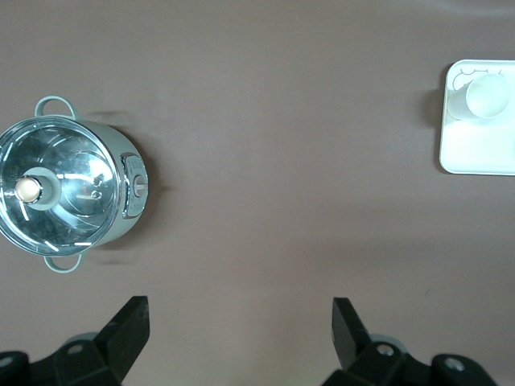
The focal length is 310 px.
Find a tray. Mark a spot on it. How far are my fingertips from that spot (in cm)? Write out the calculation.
Where the fingertips would meet: pixel (240, 314), depth ≈ 16.4 cm
Tray: pixel (475, 153), depth ≈ 62.2 cm
Ahead = object depth - fingertip depth = 62.2 - 16.4 = 45.8 cm
Right of the fingertips ≈ 44.3 cm
Down from the fingertips ≈ -14.8 cm
Straight-line distance = sqrt(ahead^2 + right^2 + down^2) = sqrt(45.8^2 + 44.3^2 + (-14.8)^2) = 65.4 cm
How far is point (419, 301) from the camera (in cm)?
66.0
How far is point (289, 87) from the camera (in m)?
0.631
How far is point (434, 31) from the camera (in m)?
0.610
